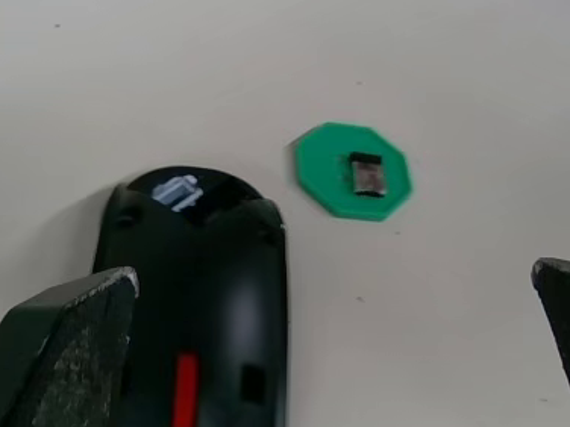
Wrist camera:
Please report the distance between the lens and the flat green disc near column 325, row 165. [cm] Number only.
23.4
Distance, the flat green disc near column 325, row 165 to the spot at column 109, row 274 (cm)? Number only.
14.7
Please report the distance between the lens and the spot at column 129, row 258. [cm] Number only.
17.1
